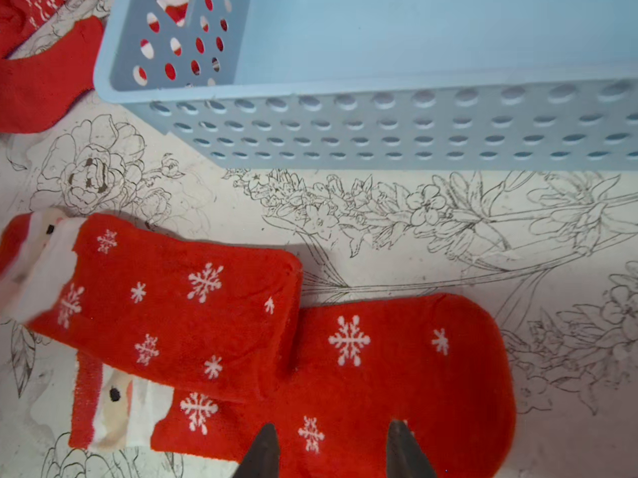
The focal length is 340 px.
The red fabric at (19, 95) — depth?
The depth at the red fabric at (19, 95) is 28.8 cm.

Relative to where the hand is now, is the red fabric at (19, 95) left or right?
In the photo, the red fabric at (19, 95) is found to the left of the gripper.

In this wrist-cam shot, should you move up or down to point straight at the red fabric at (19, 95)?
To point right at the red fabric at (19, 95), the image-frame shift for the gripper is up.

